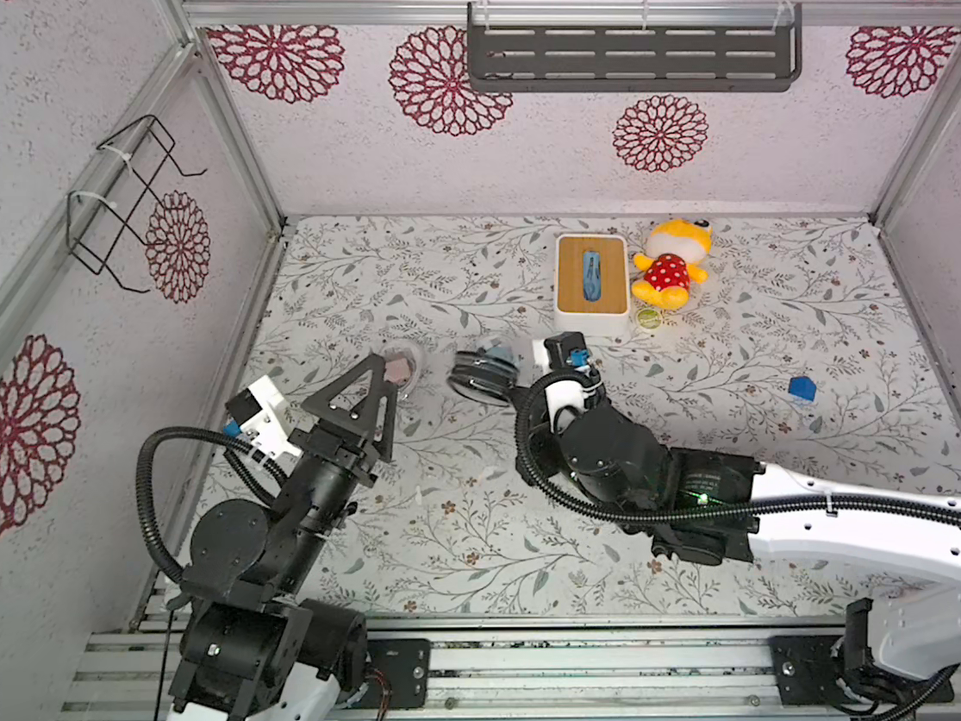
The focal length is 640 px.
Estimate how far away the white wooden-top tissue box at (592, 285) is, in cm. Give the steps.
True span ≈ 12.8 cm
Edge pixels: (554, 285), (631, 285)
Apparent span = 631 - 554 = 77 px
Depth = focal length × true span / apparent span = 640 × 12.8 / 77 = 106.4 cm
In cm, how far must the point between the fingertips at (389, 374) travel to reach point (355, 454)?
10.4
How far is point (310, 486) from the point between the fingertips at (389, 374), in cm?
12.6
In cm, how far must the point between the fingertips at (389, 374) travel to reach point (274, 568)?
19.8
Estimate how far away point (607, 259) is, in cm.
110.6
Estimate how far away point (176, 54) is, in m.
0.943
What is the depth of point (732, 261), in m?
1.179
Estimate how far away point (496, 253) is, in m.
1.186
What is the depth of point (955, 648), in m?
0.551
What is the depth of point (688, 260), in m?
1.098
